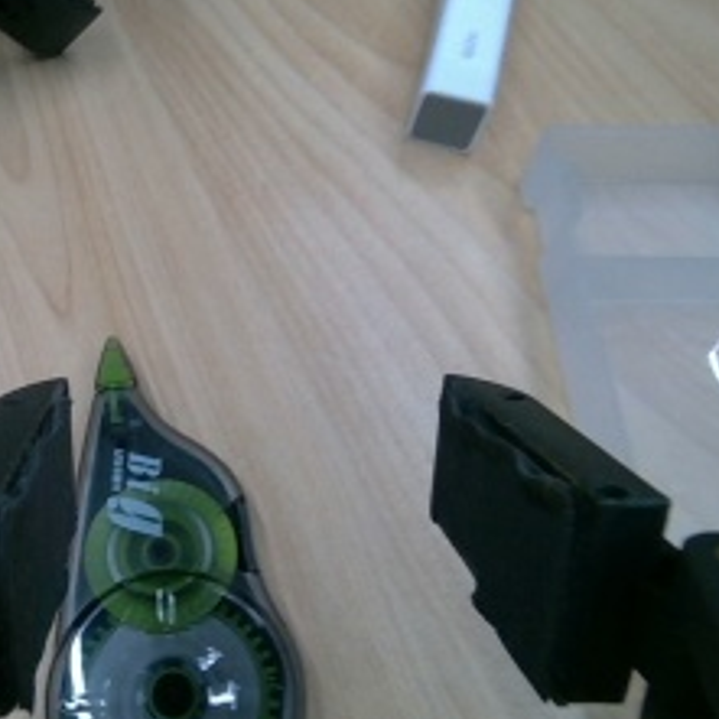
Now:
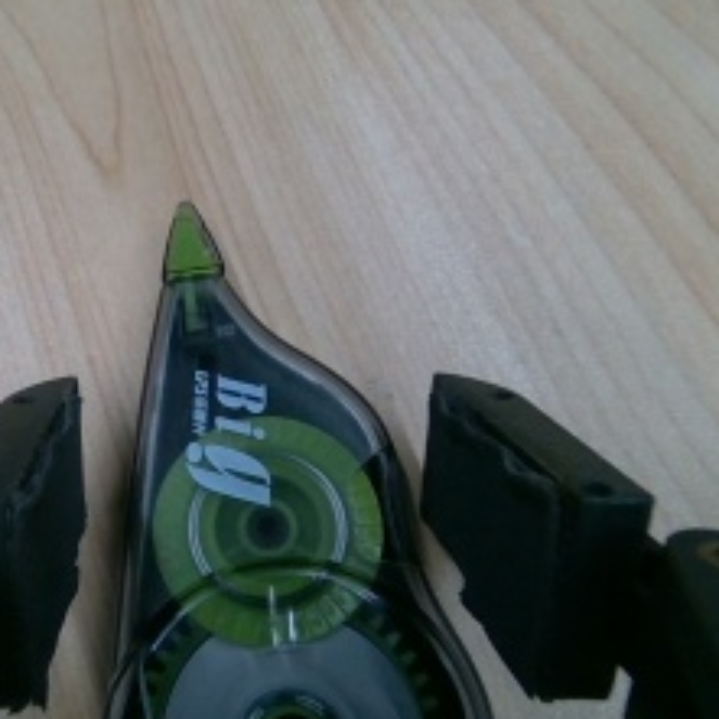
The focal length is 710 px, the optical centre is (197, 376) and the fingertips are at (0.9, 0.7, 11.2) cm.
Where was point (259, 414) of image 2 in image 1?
[156, 477]
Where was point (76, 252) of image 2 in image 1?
[37, 370]
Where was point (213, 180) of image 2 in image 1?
[134, 319]
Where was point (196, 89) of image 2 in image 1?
[124, 256]
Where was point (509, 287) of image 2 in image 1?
[334, 391]
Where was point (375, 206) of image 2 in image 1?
[246, 337]
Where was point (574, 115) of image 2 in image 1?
[383, 276]
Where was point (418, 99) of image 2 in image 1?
[277, 263]
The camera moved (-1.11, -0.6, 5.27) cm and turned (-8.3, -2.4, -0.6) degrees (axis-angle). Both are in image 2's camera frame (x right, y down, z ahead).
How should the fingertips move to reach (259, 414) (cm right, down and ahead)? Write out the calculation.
In image 1: (156, 477)
Lens distortion: small
Corrected for the turn = (156, 477) rotated by (8.3, 2.4, 0.6) degrees = (186, 373)
Parallax in x = 186 − 259 = -73 px
Pixels from centre = 186 − 197 = -11 px
Depth = (focal length × move right − pixels from centre × move ahead) ÷ parallax = (710 × (-1.11) − (-11) × 5.27) ÷ (-73) = (-788.1 − (-57.97)) ÷ (-73) = -730.13 ÷ (-73) = 10.0 cm
Right of the camera = (x − centre x) × depth ÷ focal length = (259 − 197) × 10.0 ÷ 710 = 0.9 cm
Down from the camera = (y − centre y) × depth ÷ focal length = (414 − 376) × 10.0 ÷ 710 = 0.5 cm
Offset = (right, down, depth) − fingertips = (0.9, 0.5, 10.0) − (0.9, 0.7, 11.2) = (0.0, -0.2, -1.2) cm
Between the fingers? yes
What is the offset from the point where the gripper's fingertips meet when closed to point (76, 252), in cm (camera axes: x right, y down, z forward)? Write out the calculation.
In image 1: (37, 370)
Lens distortion: small
Corrected for the turn = (37, 370) rotated by (8.3, 2.4, 0.6) degrees = (67, 265)
Parallax in y = 265 − 252 = 13 px
Pixels from centre = 265 − 376 = -111 px
Depth = (focal length × move down − pixels from centre × move ahead) ÷ parallax = (710 × (-0.6) − (-111) × 5.27) ÷ 13 = (-426 − (-584.97)) ÷ 13 = 158.97 ÷ 13 = 12.2 cm
Right of the camera = (x − centre x) × depth ÷ focal length = (76 − 197) × 12.2 ÷ 710 = -2.1 cm
Down from the camera = (y − centre y) × depth ÷ focal length = (252 − 376) × 12.2 ÷ 710 = -2.1 cm
Offset = (right, down, depth) − fingertips = (-2.1, -2.1, 12.2) − (0.9, 0.7, 11.2) = (-3.0, -2.8, 1.0) cm
Between the fingers? no
